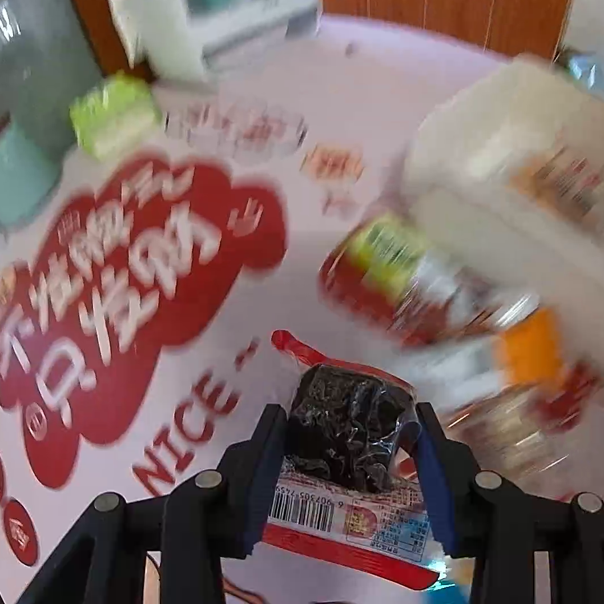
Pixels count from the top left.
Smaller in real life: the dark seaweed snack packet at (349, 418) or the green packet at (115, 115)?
dark seaweed snack packet
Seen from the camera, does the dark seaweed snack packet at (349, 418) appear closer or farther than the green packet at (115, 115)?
closer
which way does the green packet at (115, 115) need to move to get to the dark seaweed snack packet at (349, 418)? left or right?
right
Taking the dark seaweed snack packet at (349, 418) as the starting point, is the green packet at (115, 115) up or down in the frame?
up
